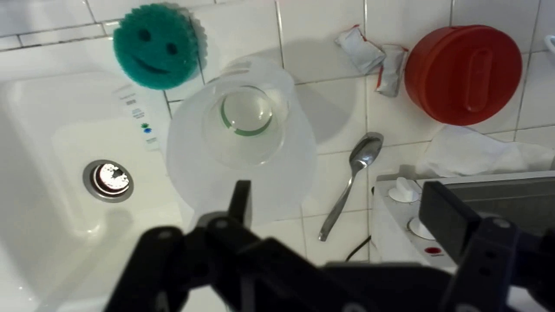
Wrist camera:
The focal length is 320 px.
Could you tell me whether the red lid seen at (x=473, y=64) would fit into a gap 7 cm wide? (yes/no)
no
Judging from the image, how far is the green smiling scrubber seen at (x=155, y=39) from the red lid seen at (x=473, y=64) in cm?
37.2
